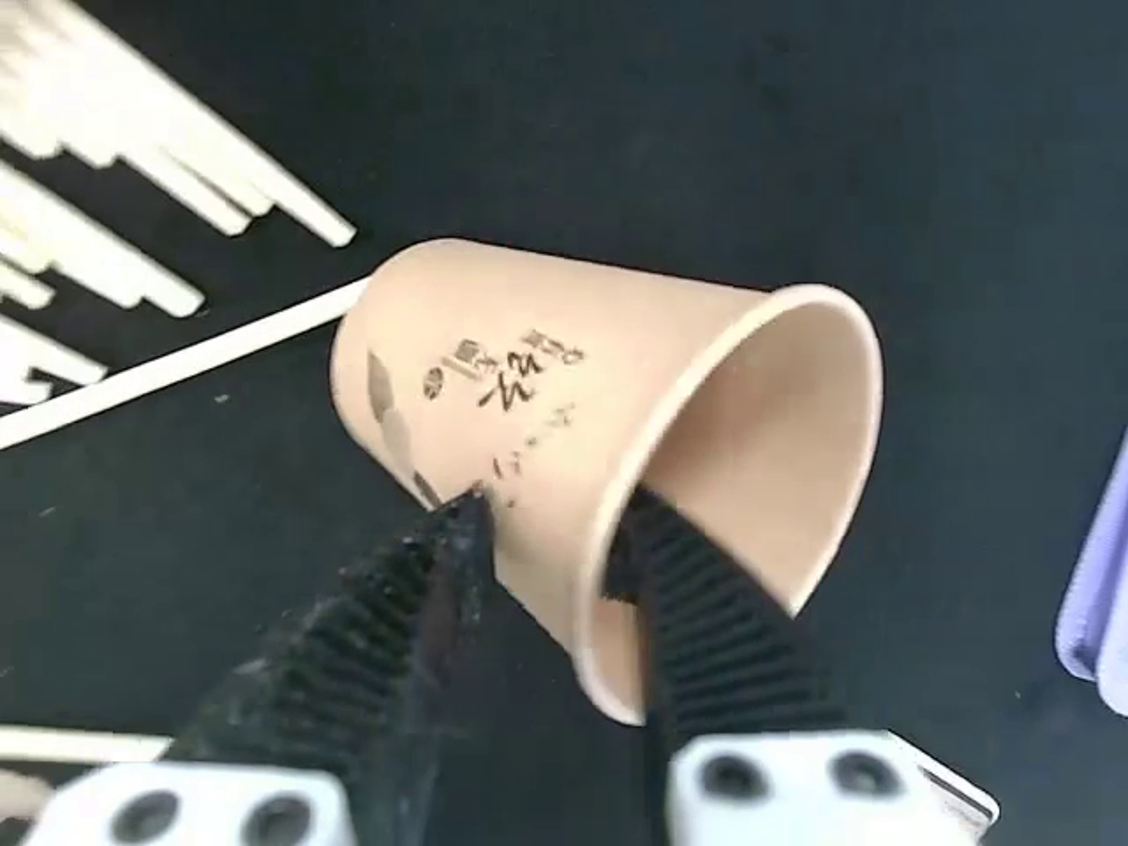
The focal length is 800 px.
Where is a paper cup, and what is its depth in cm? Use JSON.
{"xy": [487, 335], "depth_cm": 14.1}
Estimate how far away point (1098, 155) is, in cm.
24.2
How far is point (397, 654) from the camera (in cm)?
9.7
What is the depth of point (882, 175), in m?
0.221
